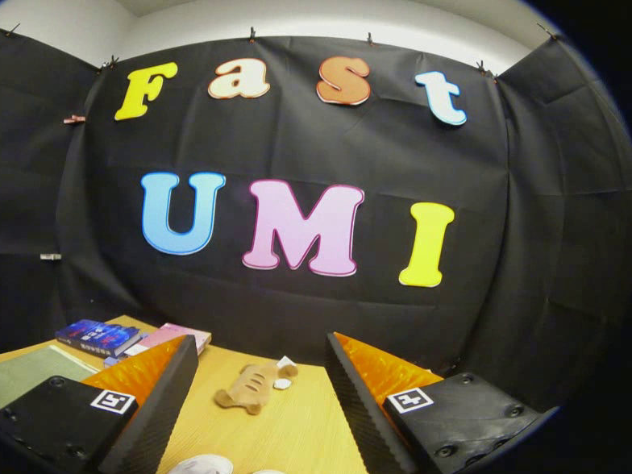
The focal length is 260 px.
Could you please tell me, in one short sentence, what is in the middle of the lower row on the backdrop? It is a pinkish-purple letter M.
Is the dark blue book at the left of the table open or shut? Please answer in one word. Shut
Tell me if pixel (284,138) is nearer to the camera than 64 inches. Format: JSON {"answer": true}
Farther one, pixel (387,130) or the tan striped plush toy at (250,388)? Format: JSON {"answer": "pixel (387,130)"}
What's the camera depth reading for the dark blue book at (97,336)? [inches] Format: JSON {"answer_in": 19.9}
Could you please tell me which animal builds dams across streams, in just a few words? The beaver
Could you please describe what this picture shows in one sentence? A gripper with two black and orange fingers reaches over a wooden table holding a few small items, in front of a black cloth backdrop with colourful letters spelling "Fast UMI".
